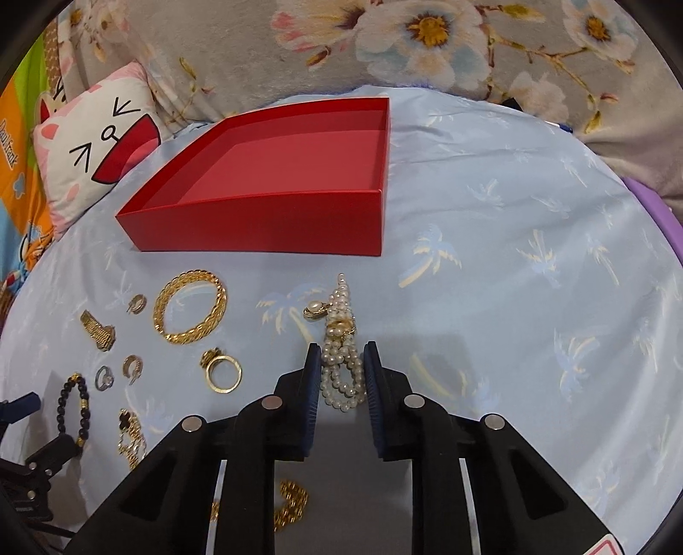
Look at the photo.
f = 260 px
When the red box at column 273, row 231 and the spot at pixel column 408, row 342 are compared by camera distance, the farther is the red box at column 273, row 231.
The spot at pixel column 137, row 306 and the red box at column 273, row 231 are 0.130 m apart.
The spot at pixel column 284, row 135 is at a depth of 0.328 m.
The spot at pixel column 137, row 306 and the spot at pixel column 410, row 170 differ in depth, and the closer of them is the spot at pixel column 137, row 306.
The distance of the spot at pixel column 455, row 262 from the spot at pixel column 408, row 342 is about 0.066 m.
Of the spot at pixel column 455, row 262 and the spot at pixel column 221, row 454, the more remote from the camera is the spot at pixel column 455, row 262.
